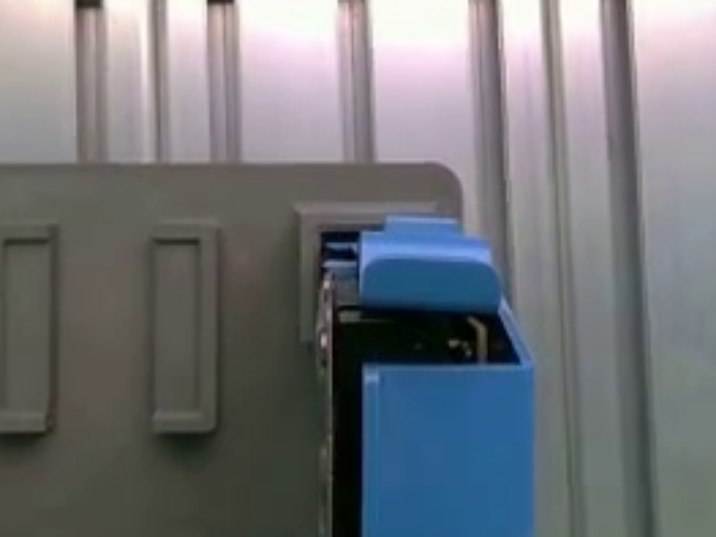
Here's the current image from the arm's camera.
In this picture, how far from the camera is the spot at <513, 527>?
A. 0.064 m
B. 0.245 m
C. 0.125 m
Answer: C.
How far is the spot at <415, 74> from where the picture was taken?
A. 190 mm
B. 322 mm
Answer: B.
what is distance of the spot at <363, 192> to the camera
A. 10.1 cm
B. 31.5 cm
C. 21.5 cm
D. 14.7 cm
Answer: B.
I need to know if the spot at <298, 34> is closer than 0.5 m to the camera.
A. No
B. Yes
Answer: B.
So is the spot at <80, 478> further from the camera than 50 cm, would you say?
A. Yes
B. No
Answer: B.
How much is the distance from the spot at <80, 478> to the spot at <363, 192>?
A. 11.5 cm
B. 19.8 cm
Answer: A.
